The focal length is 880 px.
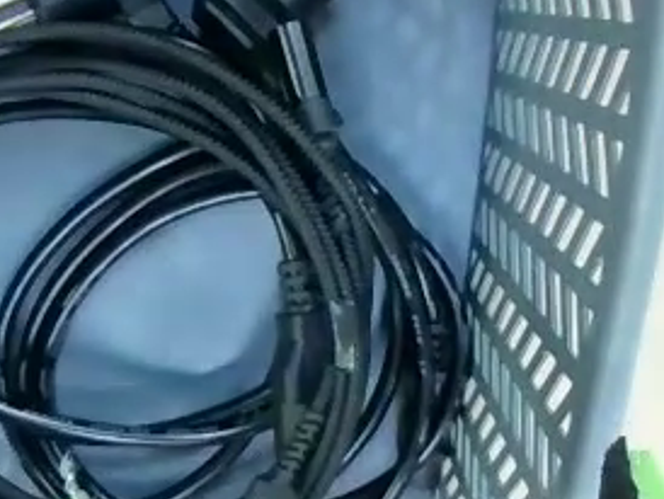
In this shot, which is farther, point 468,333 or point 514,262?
point 468,333

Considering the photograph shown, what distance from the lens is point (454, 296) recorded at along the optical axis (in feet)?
0.901

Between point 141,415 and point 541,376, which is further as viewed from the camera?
point 141,415

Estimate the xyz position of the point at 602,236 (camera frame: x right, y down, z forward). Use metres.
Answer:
(0.056, -0.003, 0.177)

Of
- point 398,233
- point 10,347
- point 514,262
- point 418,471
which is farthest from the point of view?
point 418,471

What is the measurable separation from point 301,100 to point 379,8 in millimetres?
50

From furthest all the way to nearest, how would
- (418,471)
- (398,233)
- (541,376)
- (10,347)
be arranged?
(418,471) → (10,347) → (398,233) → (541,376)

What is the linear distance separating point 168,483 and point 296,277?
0.351 ft

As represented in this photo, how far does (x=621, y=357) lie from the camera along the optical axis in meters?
0.169

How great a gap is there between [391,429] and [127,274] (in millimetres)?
104

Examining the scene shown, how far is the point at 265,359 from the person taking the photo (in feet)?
0.978

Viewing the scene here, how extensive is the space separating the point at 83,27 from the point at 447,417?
6.40 inches

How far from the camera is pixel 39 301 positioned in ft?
0.927

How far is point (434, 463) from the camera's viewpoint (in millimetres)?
306

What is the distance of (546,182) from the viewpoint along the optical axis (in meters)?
0.216

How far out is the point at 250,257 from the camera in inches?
11.35

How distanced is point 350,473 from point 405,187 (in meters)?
0.103

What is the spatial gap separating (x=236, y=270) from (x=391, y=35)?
0.092 meters

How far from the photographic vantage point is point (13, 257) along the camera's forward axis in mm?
285

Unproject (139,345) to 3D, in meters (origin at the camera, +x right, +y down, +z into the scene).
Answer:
(-0.066, 0.033, 0.296)

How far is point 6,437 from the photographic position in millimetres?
287

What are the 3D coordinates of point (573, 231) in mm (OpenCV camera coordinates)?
(55, -4, 194)

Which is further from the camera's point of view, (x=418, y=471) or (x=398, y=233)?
(x=418, y=471)
